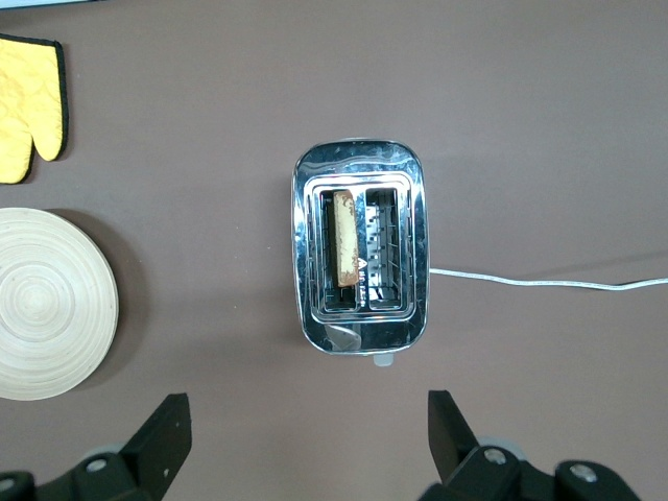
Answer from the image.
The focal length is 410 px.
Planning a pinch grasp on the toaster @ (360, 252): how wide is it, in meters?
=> 0.154 meters
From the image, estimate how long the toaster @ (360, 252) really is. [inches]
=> 9.7 inches
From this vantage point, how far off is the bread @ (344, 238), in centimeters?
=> 44.6 centimeters
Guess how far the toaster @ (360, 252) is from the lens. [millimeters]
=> 466 millimeters
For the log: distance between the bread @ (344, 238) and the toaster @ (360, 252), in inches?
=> 1.2 inches
